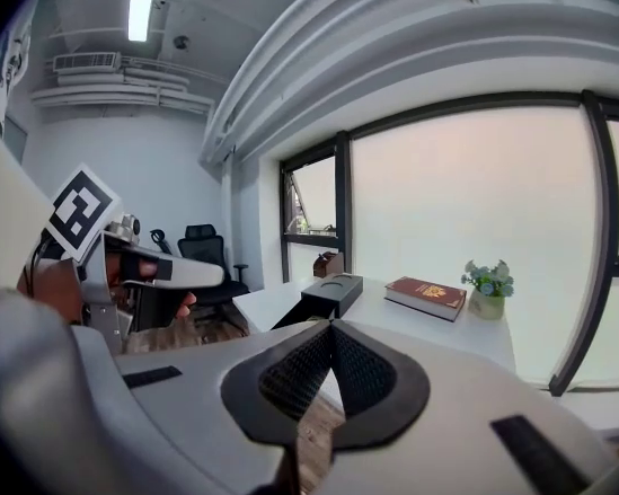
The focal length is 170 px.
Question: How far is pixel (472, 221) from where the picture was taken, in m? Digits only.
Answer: 0.67

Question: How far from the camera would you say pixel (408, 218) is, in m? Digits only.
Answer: 0.96

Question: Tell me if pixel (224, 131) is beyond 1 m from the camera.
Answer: yes

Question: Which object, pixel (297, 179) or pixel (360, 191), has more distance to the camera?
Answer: pixel (297, 179)

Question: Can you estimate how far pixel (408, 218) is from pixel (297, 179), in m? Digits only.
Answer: 1.38

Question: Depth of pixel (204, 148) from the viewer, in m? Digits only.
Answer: 1.72

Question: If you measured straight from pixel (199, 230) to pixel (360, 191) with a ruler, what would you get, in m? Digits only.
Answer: 1.80

